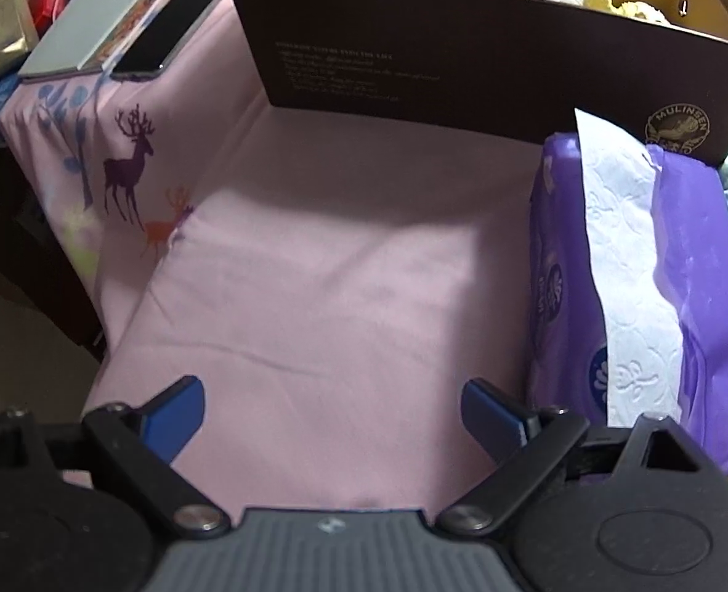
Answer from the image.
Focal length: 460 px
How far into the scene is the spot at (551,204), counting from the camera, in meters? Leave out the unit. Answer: 0.196
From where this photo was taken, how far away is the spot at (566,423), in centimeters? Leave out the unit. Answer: 9.4
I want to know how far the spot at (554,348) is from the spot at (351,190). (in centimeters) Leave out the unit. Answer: 15.4
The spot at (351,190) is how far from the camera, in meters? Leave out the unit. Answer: 0.269
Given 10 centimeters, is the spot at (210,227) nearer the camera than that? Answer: No.
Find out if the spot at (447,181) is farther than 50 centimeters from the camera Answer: No.
